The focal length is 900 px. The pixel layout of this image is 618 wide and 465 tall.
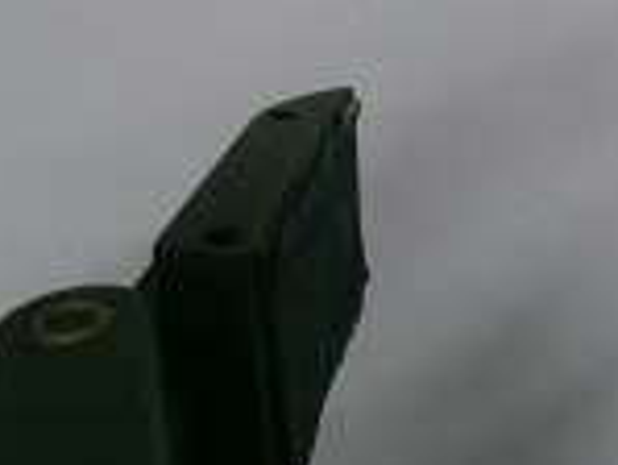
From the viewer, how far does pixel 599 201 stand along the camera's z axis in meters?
0.137

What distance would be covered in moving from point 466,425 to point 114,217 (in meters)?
0.062

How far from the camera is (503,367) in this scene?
0.130m

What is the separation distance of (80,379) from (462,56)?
0.095 meters

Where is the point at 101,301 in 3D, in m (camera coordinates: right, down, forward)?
(-0.017, 0.006, 0.082)

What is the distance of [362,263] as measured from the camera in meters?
0.128

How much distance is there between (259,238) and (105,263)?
0.070 m

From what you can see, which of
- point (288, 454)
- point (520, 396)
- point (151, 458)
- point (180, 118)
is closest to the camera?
point (151, 458)

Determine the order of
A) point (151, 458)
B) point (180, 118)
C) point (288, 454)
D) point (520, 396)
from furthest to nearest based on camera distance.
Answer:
point (180, 118) > point (520, 396) > point (288, 454) > point (151, 458)

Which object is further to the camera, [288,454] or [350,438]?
[350,438]

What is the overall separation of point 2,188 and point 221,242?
80 mm

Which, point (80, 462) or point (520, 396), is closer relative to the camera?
point (80, 462)

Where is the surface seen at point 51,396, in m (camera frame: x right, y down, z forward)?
(-0.018, 0.011, 0.072)

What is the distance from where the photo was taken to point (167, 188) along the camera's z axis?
147mm

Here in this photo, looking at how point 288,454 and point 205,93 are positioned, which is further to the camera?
point 205,93

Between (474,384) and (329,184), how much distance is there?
0.049 meters

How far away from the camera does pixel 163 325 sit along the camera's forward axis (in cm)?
8.2

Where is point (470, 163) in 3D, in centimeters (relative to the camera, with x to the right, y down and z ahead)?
(2.6, -1.1, 14.2)

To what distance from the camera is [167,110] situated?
0.152 meters

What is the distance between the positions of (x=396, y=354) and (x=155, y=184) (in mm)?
46

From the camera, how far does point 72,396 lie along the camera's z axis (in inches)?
2.80

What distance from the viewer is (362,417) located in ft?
0.431

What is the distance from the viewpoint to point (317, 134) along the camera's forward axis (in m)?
0.097
